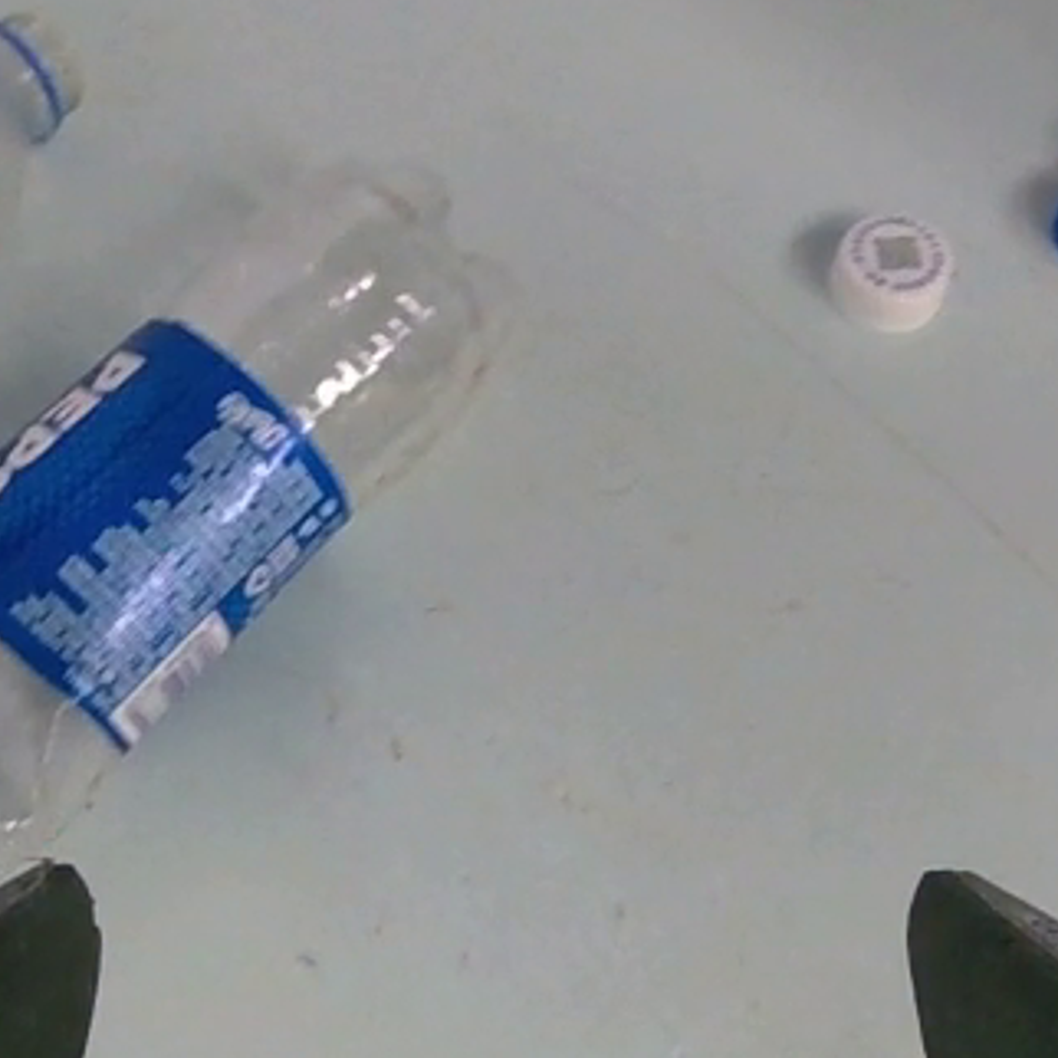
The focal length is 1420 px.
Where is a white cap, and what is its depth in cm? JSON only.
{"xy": [895, 267], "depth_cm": 37.4}
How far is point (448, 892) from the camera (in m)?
0.31
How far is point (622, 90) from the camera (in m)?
0.40
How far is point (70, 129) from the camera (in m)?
0.39
